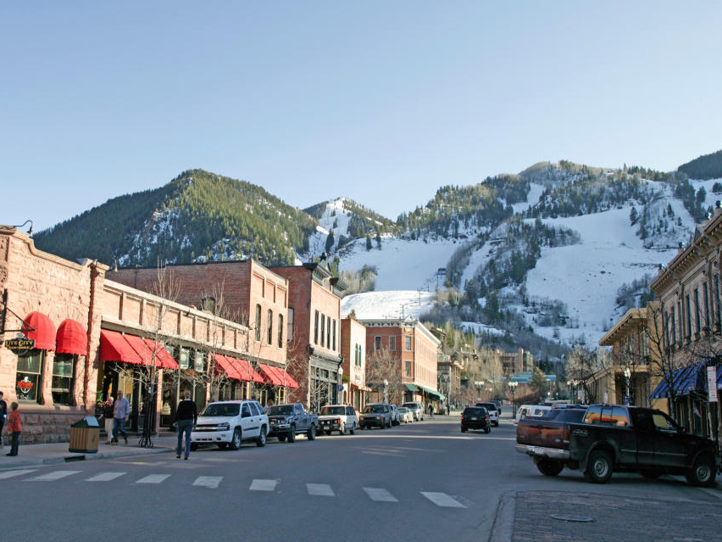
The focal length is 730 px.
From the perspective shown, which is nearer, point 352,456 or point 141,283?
point 352,456

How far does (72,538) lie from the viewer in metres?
8.62

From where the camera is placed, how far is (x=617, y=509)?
486 inches

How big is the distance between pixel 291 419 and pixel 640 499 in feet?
65.9

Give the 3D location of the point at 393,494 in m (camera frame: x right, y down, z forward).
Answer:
(0.62, 4.22, 13.89)

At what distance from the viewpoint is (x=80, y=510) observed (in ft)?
34.9

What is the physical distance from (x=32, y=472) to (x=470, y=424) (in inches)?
1291

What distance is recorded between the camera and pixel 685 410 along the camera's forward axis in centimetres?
3831

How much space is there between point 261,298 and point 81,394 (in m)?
20.8

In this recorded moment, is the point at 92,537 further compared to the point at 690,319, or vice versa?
the point at 690,319

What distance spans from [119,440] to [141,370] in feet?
16.3

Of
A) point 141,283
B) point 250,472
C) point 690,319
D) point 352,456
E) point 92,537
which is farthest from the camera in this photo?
point 141,283

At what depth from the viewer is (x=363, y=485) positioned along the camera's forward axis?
15.1 meters

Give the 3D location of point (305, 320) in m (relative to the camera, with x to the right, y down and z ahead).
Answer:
(-4.17, 3.69, 55.17)

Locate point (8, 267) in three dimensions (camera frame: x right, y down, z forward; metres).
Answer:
(-11.21, -0.11, 23.48)

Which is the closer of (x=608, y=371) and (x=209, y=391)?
(x=209, y=391)

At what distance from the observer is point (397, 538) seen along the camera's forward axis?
370 inches

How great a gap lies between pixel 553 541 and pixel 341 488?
602 centimetres

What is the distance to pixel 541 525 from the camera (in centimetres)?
1035

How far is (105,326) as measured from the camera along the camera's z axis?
29298mm

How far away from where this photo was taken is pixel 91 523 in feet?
31.4

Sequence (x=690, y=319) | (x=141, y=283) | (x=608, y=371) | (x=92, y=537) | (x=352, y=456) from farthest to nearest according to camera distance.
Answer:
(x=608, y=371), (x=141, y=283), (x=690, y=319), (x=352, y=456), (x=92, y=537)

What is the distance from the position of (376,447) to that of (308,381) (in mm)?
26118
